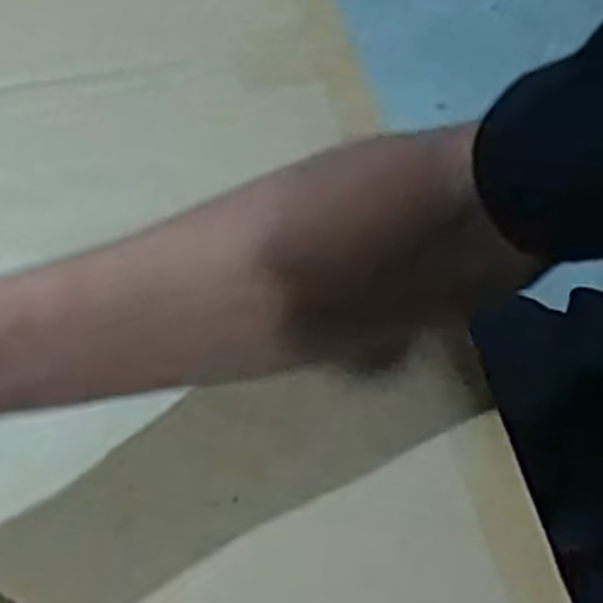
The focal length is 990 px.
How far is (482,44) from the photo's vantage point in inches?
60.23

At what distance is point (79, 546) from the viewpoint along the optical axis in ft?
1.353

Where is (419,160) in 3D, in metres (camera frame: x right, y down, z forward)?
(0.046, -0.056, 0.390)

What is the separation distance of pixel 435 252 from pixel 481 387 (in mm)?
87

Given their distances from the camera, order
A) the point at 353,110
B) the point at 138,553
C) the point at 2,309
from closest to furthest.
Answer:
the point at 2,309 < the point at 138,553 < the point at 353,110

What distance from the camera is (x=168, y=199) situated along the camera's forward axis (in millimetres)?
511

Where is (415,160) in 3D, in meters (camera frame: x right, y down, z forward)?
(0.045, -0.056, 0.390)

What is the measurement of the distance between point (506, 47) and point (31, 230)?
3.848 feet

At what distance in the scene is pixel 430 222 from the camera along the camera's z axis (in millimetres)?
391

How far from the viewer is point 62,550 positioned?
1.351 feet

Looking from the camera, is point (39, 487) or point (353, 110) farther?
point (353, 110)

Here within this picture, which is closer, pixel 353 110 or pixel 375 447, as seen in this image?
pixel 375 447

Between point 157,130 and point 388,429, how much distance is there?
20.1cm

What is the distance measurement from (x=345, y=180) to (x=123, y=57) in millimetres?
214

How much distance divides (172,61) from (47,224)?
0.388ft

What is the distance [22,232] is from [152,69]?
118 mm

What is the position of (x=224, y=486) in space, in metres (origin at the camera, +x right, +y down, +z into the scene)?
(-0.033, 0.077, 0.430)

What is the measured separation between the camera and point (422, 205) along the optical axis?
1.276 feet

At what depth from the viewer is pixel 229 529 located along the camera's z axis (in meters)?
0.424

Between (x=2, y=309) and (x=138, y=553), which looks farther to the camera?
(x=138, y=553)

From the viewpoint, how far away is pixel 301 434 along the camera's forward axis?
1.450ft

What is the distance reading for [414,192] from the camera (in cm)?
38.8

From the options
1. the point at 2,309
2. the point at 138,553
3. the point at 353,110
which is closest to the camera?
the point at 2,309
